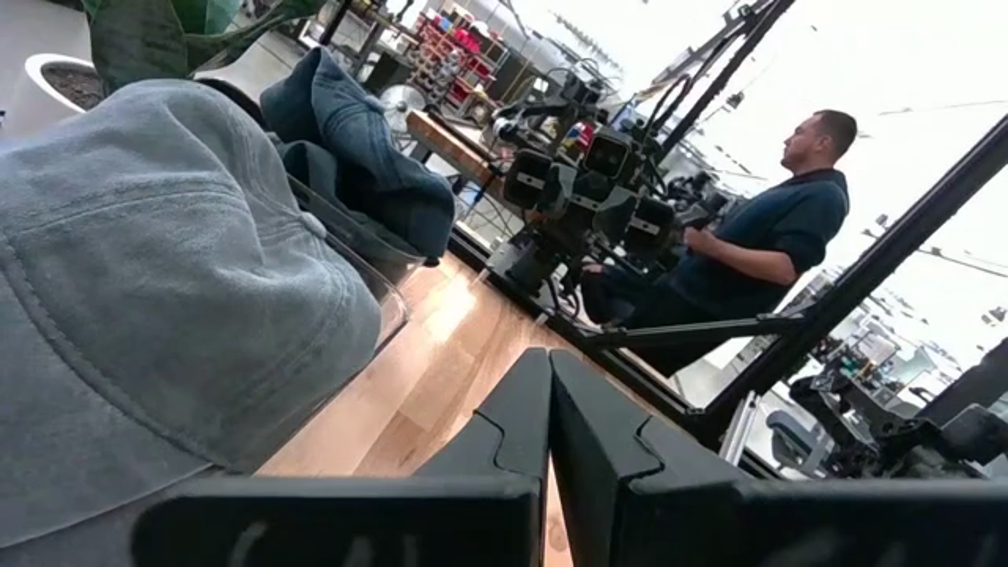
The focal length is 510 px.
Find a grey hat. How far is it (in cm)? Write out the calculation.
Position in the image: (191, 317)
Edge pixels: (69, 121), (202, 470)
Apparent size = √((202 − 69)² + (470 − 121)²) = 373 px
Actual size ≈ 14.4 cm
Distance = focal length × actual size / apparent size = 510 × 14.4 / 373 = 19.7 cm
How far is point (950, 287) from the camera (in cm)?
319.1
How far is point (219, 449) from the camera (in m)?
0.202
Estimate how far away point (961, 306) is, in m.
3.152
